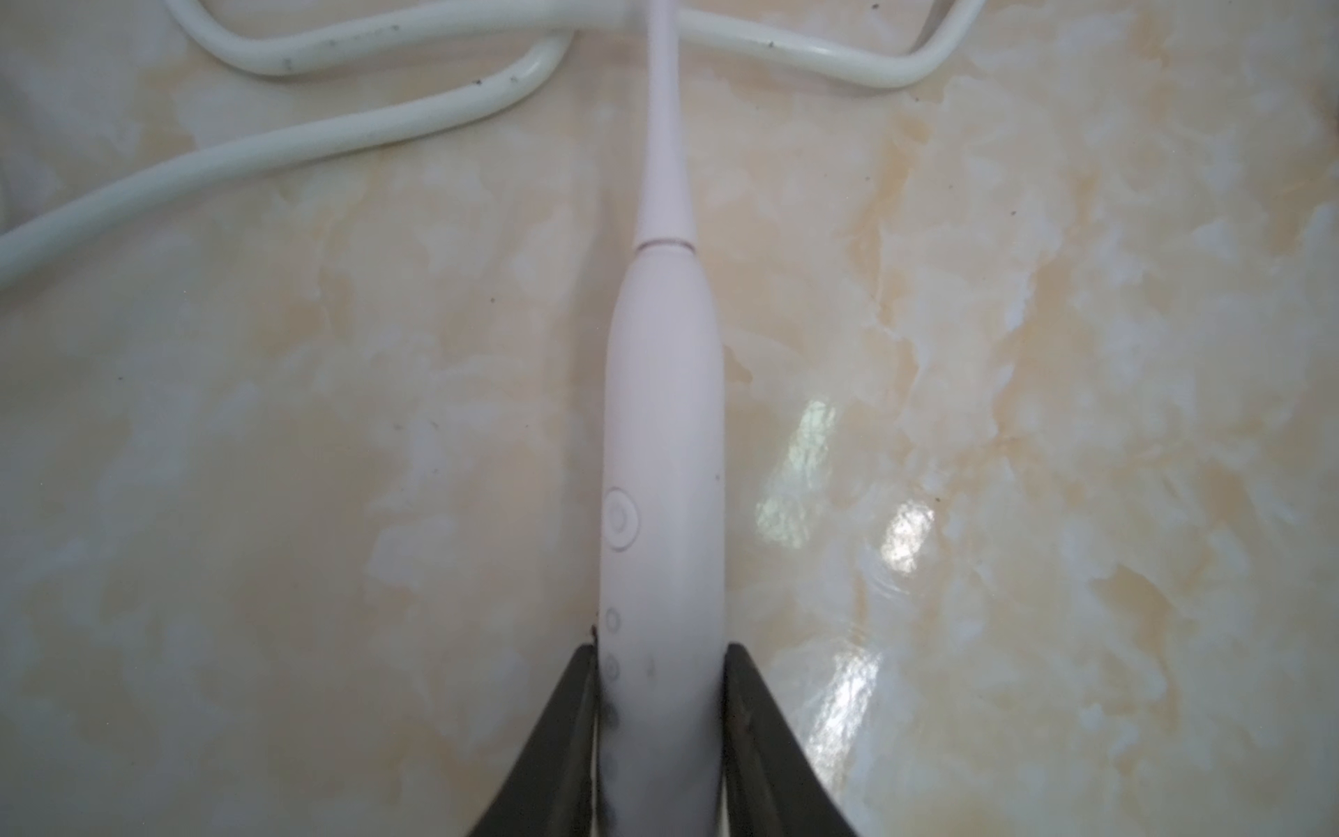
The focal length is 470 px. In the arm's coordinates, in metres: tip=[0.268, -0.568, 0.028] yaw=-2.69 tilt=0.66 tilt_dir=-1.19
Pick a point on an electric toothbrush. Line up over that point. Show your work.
Electric toothbrush: at (662, 515)
Where the gripper would land: (663, 673)
Error right in the image ~ -0.002 m
Error up in the image ~ 0.030 m
Image right, in the arm's axes = (cos(yaw), sin(yaw)) = (cos(-2.69), sin(-2.69)) = (-0.900, -0.436)
Image up, in the arm's axes = (-sin(yaw), cos(yaw)) = (0.436, -0.900)
Move = error right * image right + error up * image up = -0.002 * (-0.900, -0.436) + 0.030 * (0.436, -0.900) = (0.015, -0.026) m
Target = tip + move = (0.268, -0.568) + (0.015, -0.026) = (0.283, -0.594) m
Distance to move = sqrt(0.015**2 + (-0.026)**2) = 0.030 m
Lined up before moving (within 0.02 m)? 0.030 >= 0.02, so no
